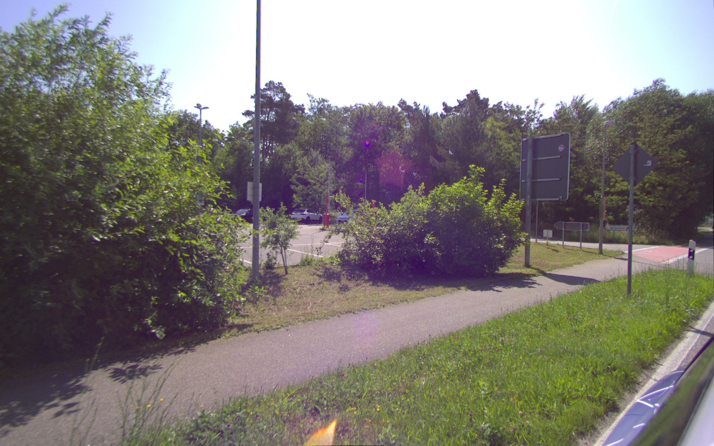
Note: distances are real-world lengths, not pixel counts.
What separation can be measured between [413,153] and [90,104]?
37.3 meters

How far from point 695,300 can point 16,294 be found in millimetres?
9952

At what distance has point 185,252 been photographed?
570 cm

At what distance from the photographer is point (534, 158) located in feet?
43.9

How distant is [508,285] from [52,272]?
8.99 meters

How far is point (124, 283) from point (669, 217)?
38.7m

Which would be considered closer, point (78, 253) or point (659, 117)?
point (78, 253)

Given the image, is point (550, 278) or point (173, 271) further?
point (550, 278)

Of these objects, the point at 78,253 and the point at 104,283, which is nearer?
the point at 78,253

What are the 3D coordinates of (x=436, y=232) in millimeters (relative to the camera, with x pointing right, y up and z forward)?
(2503, -400, 10981)

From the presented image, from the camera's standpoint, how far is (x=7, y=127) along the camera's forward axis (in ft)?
15.4

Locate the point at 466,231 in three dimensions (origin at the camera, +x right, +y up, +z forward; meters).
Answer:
(3.60, -0.40, 11.66)

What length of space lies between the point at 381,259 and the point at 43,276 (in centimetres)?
701

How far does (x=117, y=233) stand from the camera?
14.2 feet

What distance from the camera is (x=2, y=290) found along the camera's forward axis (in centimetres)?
394

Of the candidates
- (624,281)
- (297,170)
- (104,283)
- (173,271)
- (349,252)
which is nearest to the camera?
(104,283)

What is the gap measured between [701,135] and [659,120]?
5.81 meters

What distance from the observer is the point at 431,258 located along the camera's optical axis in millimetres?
11089

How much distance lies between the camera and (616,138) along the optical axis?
1244 inches

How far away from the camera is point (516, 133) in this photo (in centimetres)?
3798

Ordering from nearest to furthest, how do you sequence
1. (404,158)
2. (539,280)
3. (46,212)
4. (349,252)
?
(46,212) < (539,280) < (349,252) < (404,158)

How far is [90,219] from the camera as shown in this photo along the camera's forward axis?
430cm

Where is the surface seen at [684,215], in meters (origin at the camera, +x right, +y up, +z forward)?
(30.70, 0.29, 34.12)
